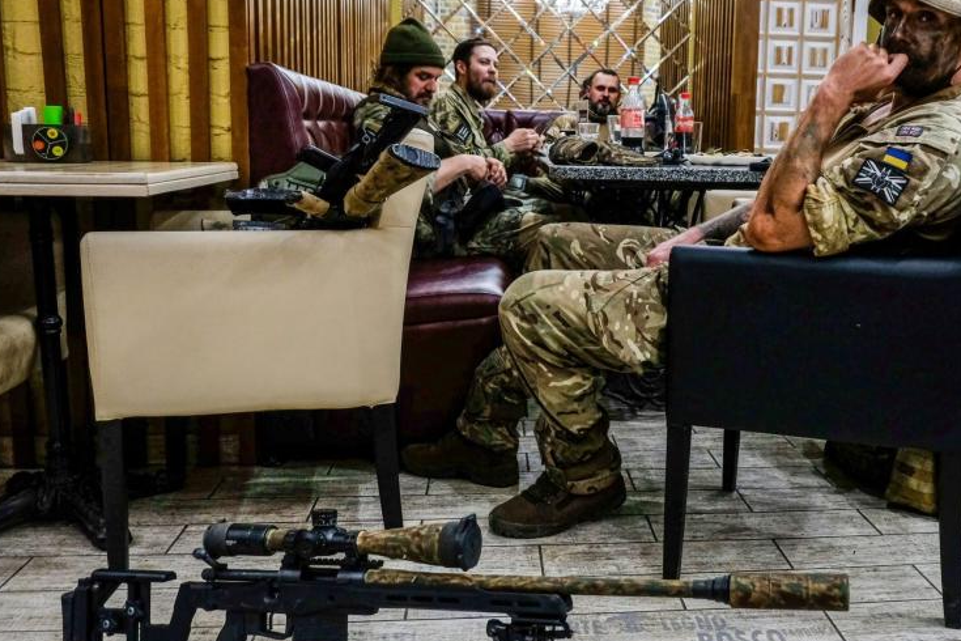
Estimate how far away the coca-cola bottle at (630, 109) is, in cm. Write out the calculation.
Edge pixels: (632, 76), (631, 148)
True span ~ 20.8 cm
Span in pixels = sqrt((632 - 631)**2 + (148 - 76)**2) = 72 px
Focal length ~ 910 px
Depth = focal length * true span / span in pixels = 910 * 20.8 / 72 = 262.9 cm
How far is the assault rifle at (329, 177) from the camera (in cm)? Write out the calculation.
Edge pixels: (237, 228), (424, 106)
True span ~ 36.1 cm
Span in pixels = sqrt((424 - 237)**2 + (228 - 106)**2) = 223 px
Depth = focal length * true span / span in pixels = 910 * 36.1 / 223 = 147.3 cm
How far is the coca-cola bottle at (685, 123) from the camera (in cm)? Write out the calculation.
Edge pixels: (688, 91), (685, 155)
True span ~ 18.8 cm
Span in pixels = sqrt((688 - 685)**2 + (155 - 91)**2) = 64 px
Depth = focal length * true span / span in pixels = 910 * 18.8 / 64 = 267.3 cm
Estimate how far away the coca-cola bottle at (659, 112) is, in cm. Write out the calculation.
Edge pixels: (661, 84), (650, 146)
True span ~ 21.0 cm
Span in pixels = sqrt((661 - 650)**2 + (146 - 84)**2) = 63 px
Depth = focal length * true span / span in pixels = 910 * 21.0 / 63 = 303.3 cm
